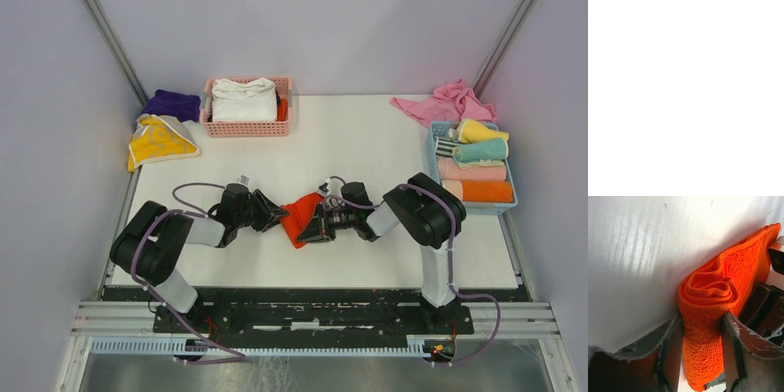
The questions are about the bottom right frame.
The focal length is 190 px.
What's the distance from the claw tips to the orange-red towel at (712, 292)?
25 mm in a straight line.

